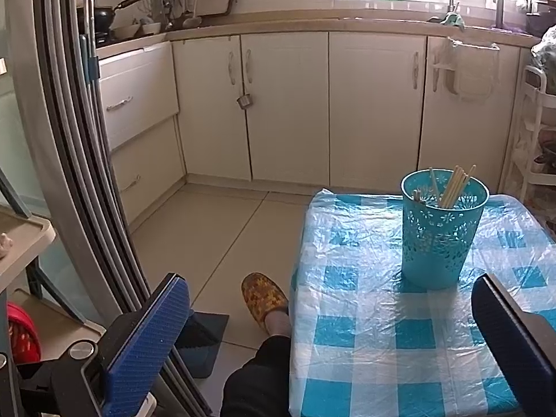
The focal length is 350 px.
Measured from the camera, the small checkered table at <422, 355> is 410 mm away.
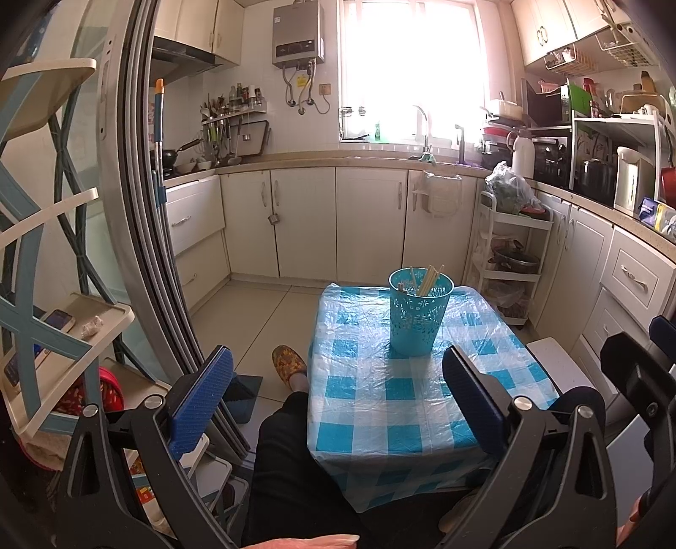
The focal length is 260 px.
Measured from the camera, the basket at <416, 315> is 473 mm away.
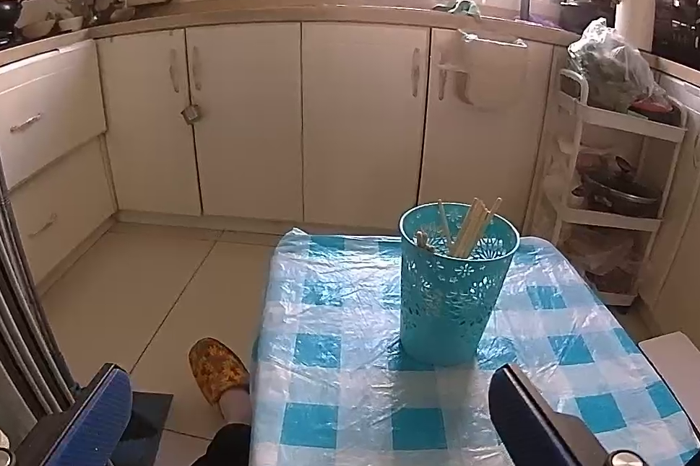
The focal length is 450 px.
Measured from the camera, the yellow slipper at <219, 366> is 933 mm away.
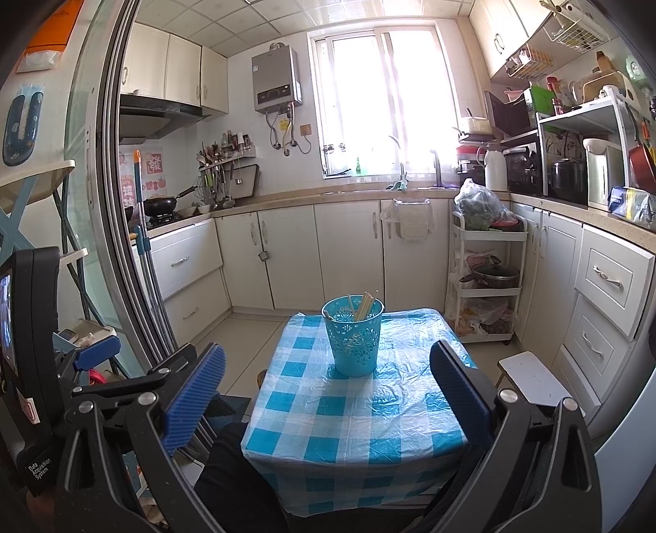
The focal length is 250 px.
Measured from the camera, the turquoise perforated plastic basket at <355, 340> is 506 mm away.
